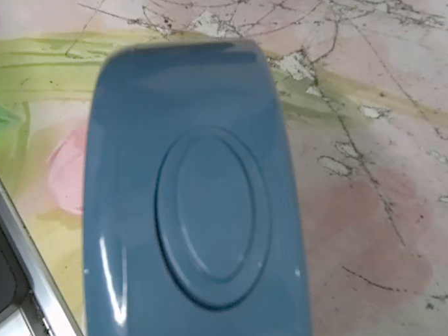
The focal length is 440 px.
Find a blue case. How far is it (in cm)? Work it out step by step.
Location: (195, 258)
Edges: (85, 296), (305, 277)
Apparent size = √((305 - 85)² + (296 - 277)²) = 221 px
Physical size ≈ 3.8 cm
Distance = focal length · physical size / apparent size = 440 · 3.8 / 221 = 7.6 cm
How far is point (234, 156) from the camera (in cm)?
7.8
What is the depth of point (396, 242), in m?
0.188
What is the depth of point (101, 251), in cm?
7.4
